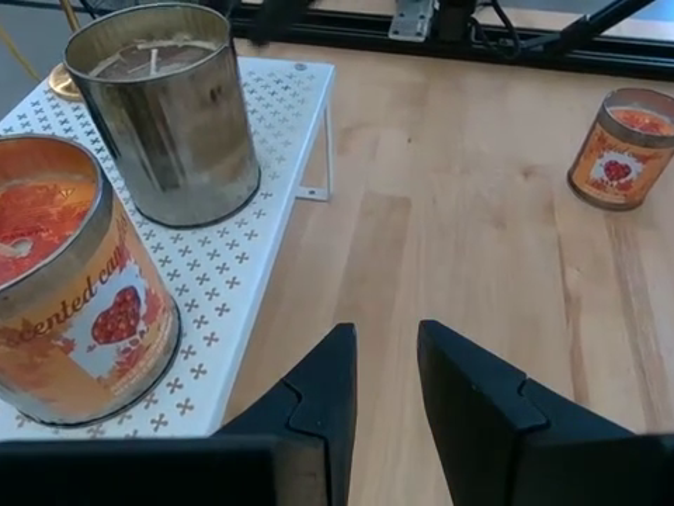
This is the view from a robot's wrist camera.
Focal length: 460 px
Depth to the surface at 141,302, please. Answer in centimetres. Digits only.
16.9
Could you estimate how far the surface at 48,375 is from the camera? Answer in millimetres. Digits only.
150
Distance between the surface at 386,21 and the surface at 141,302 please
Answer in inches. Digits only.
24.5
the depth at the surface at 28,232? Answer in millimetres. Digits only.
159
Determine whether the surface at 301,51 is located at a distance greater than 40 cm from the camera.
Yes.
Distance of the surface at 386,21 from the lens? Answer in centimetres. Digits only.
66.0
